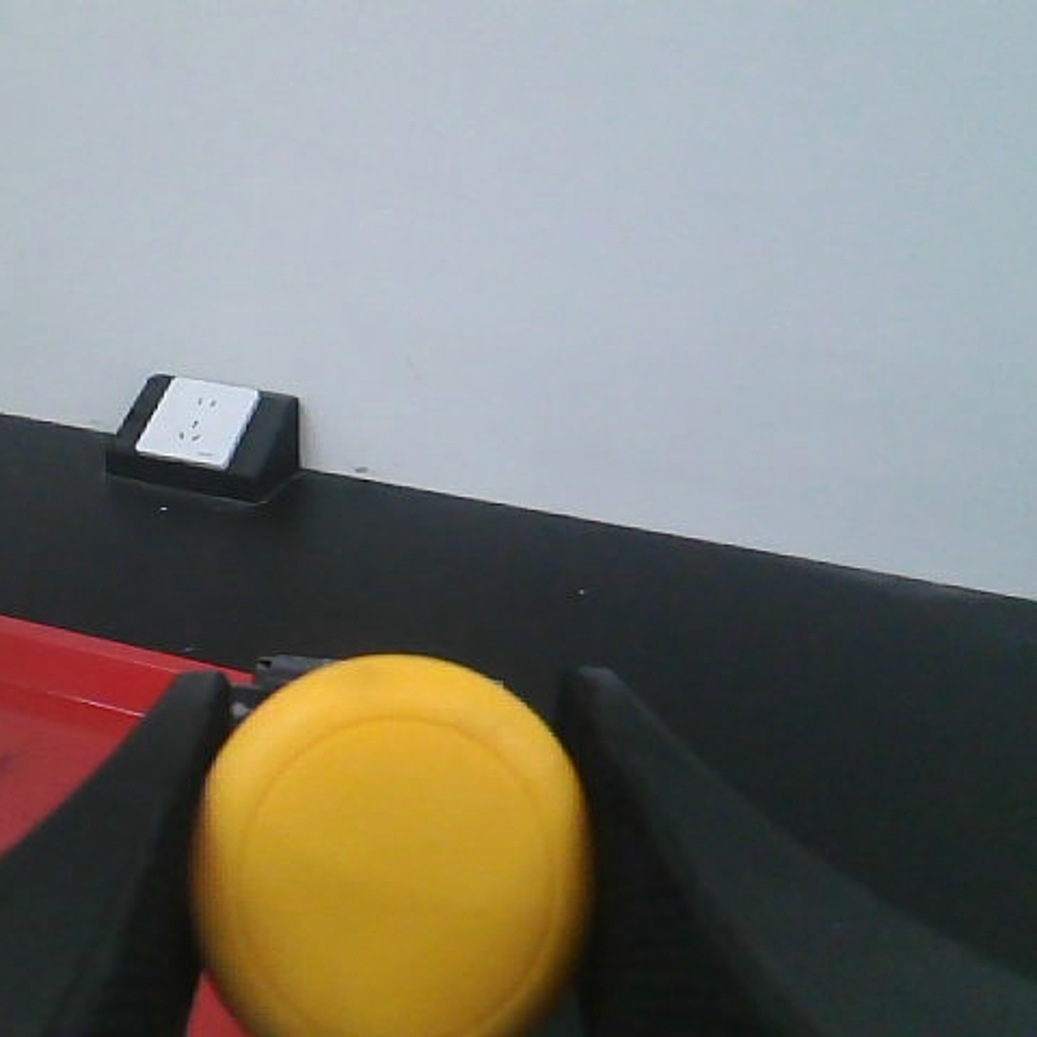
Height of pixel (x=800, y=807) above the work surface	0.000 metres
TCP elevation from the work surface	0.309 metres
